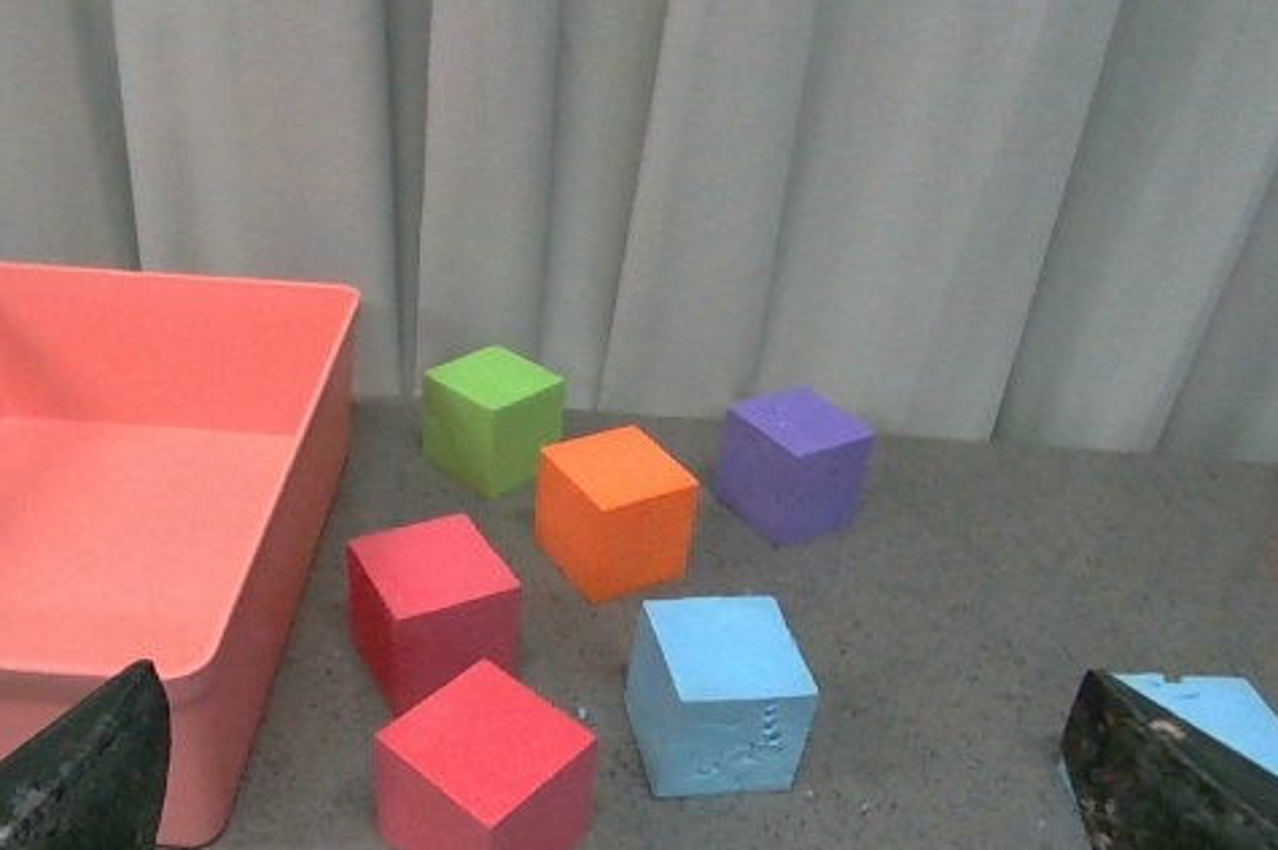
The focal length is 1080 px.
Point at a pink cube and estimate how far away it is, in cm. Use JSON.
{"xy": [485, 773], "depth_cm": 38.2}
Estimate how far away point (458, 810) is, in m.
0.372
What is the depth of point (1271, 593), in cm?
60.0
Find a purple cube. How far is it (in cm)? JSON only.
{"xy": [795, 453], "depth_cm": 57.9}
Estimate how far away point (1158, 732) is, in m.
0.088
